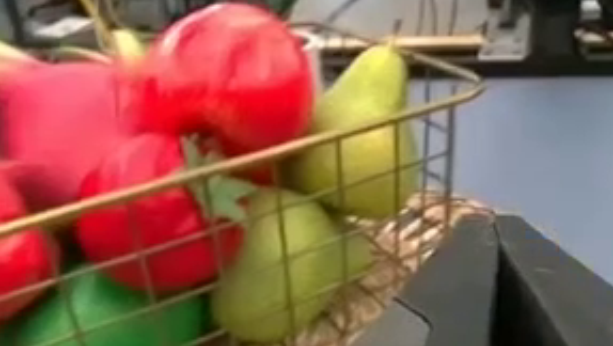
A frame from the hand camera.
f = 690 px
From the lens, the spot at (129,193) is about 11.1 inches away.
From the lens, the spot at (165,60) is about 13.1 inches away.
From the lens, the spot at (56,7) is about 186.3 inches away.
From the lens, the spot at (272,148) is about 12.1 inches away.
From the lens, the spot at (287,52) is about 13.2 inches away.
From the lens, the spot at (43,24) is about 184.5 inches away.
